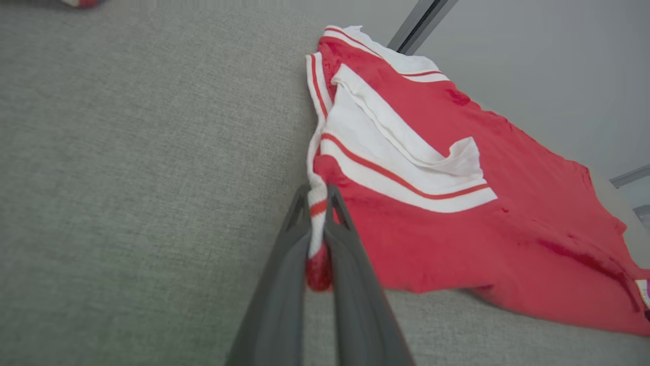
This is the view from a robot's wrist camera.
At what distance from the camera does the spot at pixel (463, 345) appear? Answer in a sentence.
Answer:
It's 5.4 inches away.
At what distance from the camera does the spot at pixel (377, 29) appear? Answer in a sentence.
Answer:
It's 21.5 inches away.
At what distance from the camera does the spot at pixel (87, 152) appear? Answer in a sentence.
Answer:
It's 4.3 inches away.
At what distance from the camera does the spot at pixel (132, 284) appear? Answer in a sentence.
Answer:
It's 3.7 inches away.
